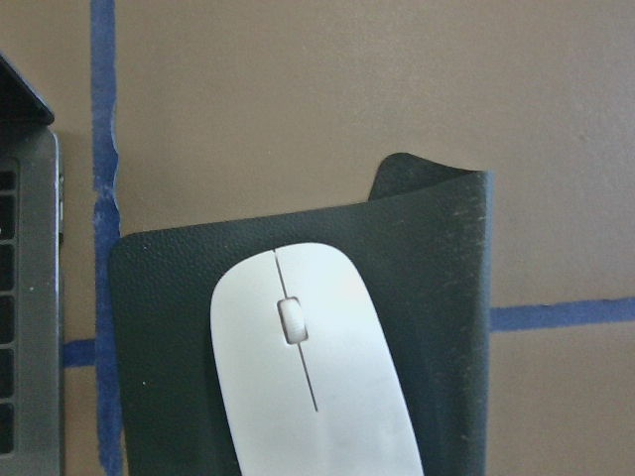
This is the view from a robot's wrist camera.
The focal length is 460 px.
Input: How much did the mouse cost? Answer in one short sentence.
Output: The photo can't show what the mouse cost.
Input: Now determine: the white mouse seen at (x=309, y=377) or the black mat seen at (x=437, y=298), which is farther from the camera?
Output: black mat
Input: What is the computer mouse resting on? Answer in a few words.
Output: A dark mat
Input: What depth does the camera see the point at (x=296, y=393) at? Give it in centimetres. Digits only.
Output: 15.5
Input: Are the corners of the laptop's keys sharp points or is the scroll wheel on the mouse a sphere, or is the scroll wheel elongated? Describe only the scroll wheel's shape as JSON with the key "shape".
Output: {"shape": "elongated with rounded ends"}
